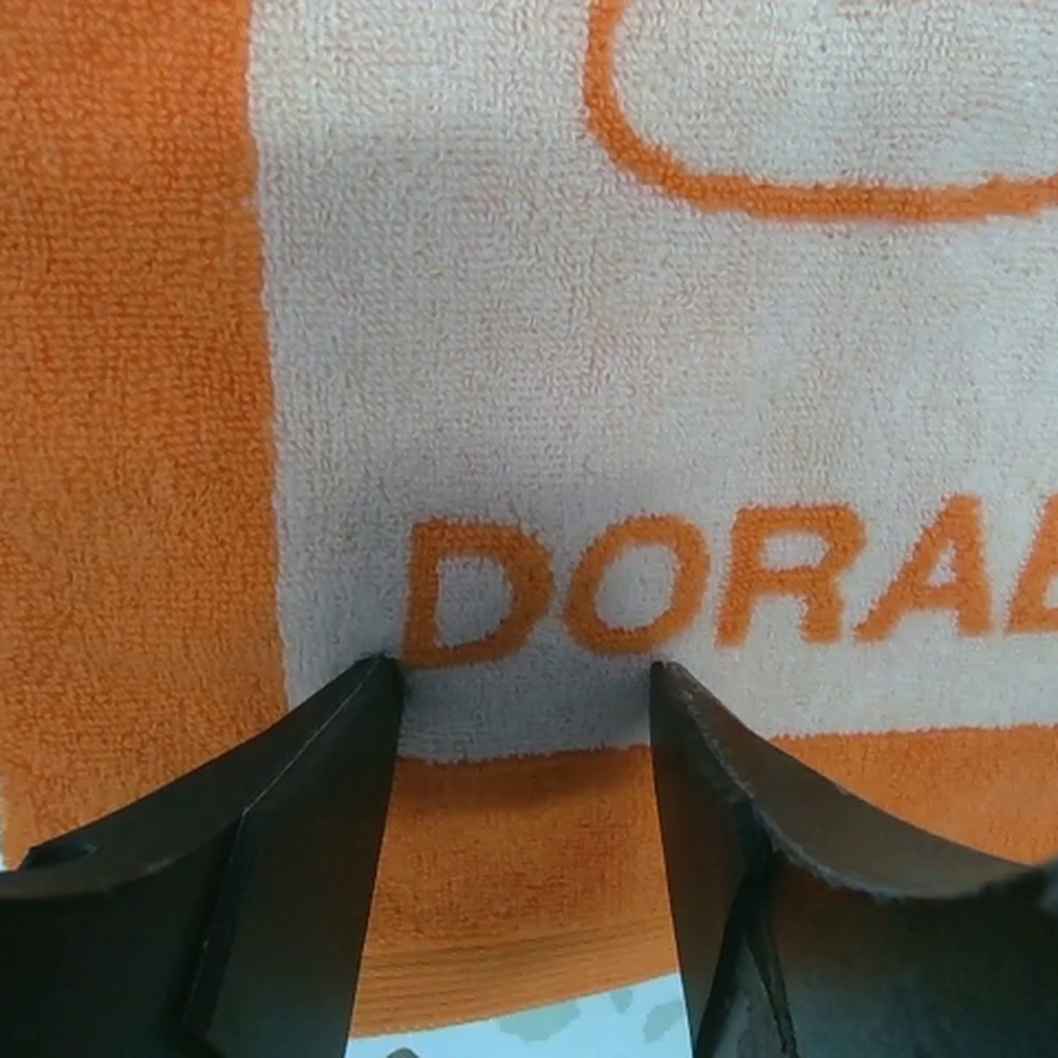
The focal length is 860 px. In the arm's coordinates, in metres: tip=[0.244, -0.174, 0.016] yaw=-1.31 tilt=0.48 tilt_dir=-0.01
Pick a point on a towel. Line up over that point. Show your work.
Towel: at (532, 347)
Spot straight below the gripper: (519, 672)
Error right in the image: about 0.002 m
Error up in the image: about 0.056 m
Image right, in the arm's axes = (cos(yaw), sin(yaw)) = (cos(-1.31), sin(-1.31)) = (0.258, -0.966)
Image up, in the arm's axes = (-sin(yaw), cos(yaw)) = (0.966, 0.258)
Move = error right * image right + error up * image up = 0.002 * (0.258, -0.966) + 0.056 * (0.966, 0.258) = (0.055, 0.013) m
Goal = tip + move = (0.244, -0.174) + (0.055, 0.013) = (0.299, -0.161) m
Length of the move = sqrt(0.055^2 + 0.013^2) = 0.057 m
Lined up before the move (within 0.02 m)? 0.057 >= 0.02, so no
